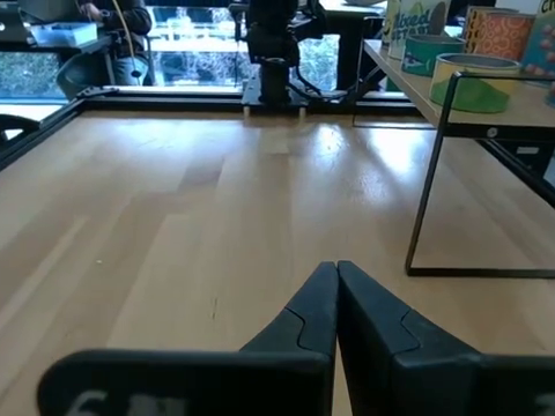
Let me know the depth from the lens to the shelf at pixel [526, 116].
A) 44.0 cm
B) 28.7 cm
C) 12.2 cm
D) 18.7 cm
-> B
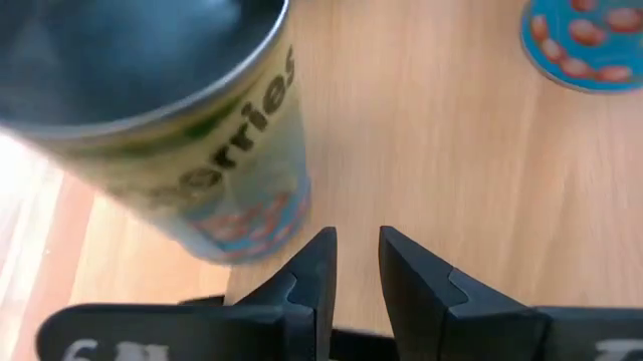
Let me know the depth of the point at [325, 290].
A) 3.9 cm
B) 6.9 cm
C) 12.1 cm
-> B
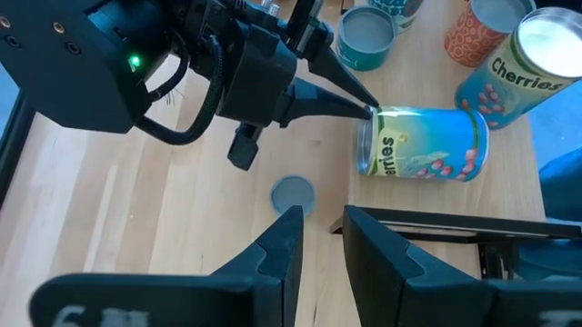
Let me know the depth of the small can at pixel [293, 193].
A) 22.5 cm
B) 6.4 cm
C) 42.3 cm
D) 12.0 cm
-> C
